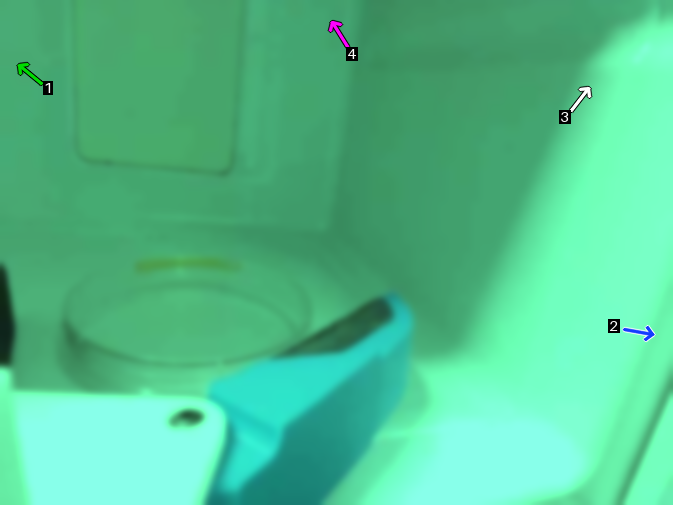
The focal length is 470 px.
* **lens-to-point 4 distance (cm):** 30
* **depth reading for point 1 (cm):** 27
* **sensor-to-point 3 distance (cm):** 15
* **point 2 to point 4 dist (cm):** 26
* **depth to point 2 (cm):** 13
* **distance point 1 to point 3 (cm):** 30
